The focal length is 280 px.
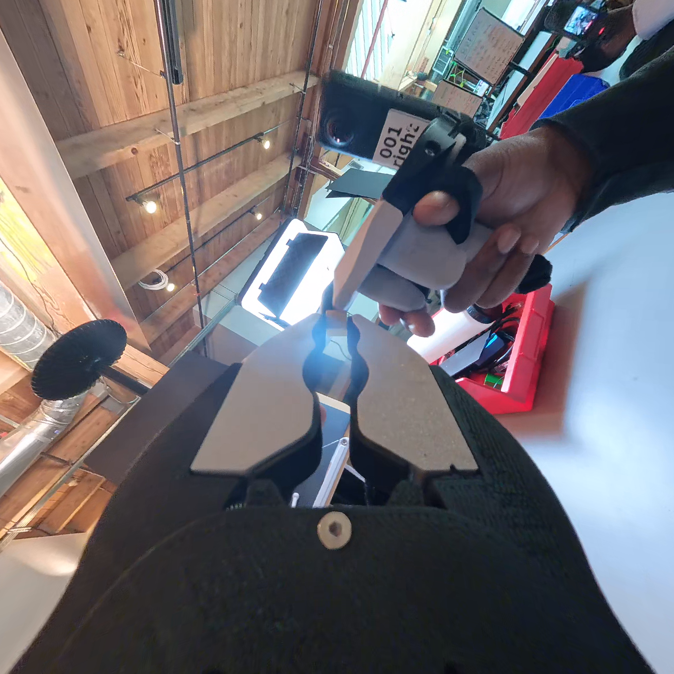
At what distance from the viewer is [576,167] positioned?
16.9 cm

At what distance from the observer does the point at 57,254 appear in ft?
6.295

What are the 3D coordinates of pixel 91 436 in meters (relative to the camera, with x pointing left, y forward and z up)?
(3.360, 3.874, -1.368)

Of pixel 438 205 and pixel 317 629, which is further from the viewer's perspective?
pixel 438 205

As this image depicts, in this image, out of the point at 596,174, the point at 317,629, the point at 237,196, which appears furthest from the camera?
the point at 237,196

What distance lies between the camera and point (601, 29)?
59.5 centimetres

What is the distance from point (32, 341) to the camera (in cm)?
183.4

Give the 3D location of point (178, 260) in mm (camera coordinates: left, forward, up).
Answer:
(2291, 4078, 1106)

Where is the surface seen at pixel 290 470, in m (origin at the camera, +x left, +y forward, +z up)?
(0.011, 0.070, -0.033)

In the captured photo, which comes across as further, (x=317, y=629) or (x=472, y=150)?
(x=472, y=150)

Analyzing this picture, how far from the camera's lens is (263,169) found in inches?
185.61

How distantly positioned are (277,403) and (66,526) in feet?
20.352

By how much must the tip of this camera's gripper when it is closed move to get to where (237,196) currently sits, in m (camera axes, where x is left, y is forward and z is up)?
(1.477, 4.053, 2.078)

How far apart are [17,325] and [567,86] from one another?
2.708 m

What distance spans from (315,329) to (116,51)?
3335 millimetres

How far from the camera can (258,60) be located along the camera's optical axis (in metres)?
3.414

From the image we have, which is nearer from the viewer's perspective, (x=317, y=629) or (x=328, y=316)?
(x=317, y=629)

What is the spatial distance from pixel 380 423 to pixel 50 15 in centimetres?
310.3

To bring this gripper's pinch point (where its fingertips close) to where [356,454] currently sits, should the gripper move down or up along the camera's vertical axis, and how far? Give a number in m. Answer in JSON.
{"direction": "down", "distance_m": 0.040}

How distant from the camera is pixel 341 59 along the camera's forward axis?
4.142m

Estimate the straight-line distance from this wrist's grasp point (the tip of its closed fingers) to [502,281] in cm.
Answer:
11.3

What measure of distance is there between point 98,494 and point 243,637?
6.316 meters

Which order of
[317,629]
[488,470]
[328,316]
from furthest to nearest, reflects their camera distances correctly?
1. [328,316]
2. [488,470]
3. [317,629]

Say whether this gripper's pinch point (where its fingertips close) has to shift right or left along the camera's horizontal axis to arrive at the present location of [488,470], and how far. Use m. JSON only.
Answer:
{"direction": "right", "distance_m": 0.034}

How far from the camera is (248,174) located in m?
4.531

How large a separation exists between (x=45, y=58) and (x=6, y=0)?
26.4cm

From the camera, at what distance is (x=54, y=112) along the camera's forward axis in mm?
1971
